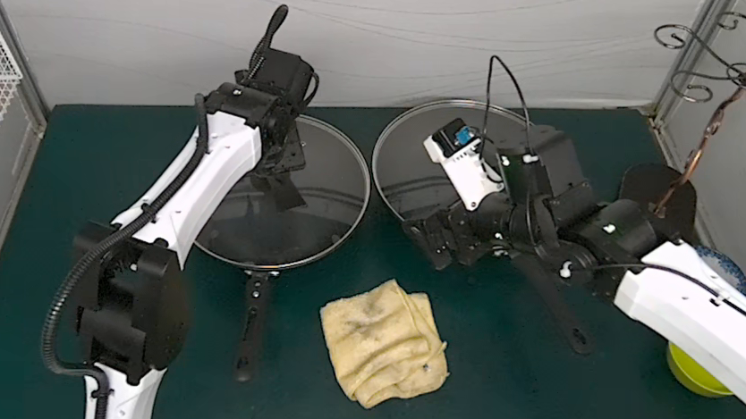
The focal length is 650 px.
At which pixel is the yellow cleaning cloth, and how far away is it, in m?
(385, 343), 0.924 m
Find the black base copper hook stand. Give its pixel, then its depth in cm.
(741, 71), 84.4 cm
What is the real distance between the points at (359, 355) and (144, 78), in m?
0.645
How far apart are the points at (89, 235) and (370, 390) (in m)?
0.471
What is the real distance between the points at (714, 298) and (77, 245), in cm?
51.2
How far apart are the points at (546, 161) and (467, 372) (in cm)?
42.7
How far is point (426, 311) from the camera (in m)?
0.962
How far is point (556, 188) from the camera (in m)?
0.582
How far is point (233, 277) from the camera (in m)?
0.921
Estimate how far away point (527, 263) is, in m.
0.934
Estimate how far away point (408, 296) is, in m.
0.974
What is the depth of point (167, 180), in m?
0.613
